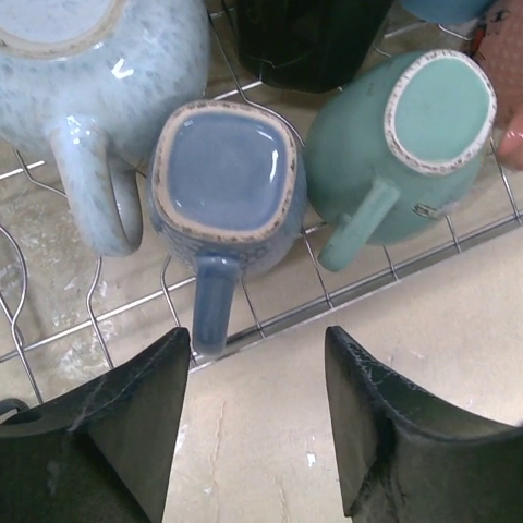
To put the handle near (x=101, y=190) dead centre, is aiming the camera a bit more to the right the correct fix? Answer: no
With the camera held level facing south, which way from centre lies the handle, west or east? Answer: east
